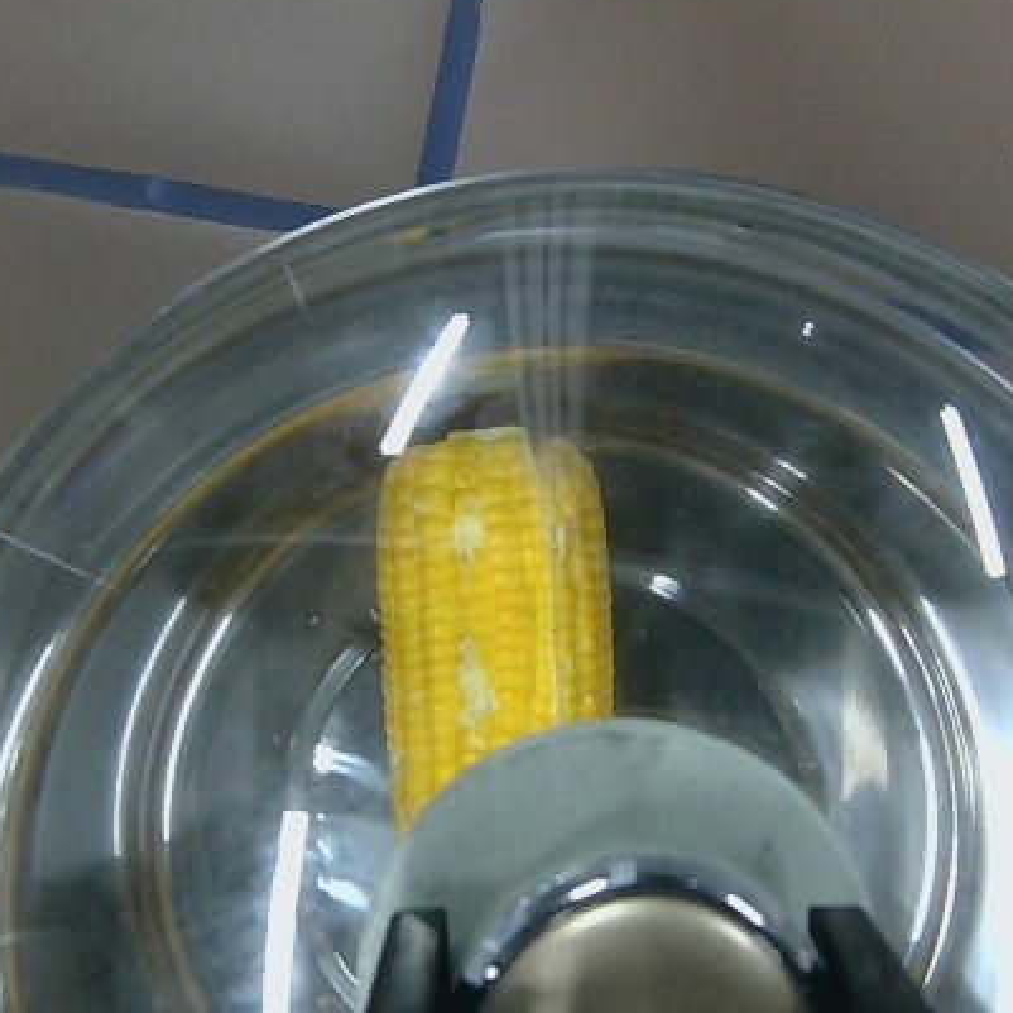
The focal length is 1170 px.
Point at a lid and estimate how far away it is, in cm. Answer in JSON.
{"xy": [842, 534], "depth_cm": 26.1}
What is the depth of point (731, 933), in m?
0.13
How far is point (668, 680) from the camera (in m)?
0.29
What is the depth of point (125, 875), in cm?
23.2
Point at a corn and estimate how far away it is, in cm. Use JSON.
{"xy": [493, 549], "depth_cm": 23.7}
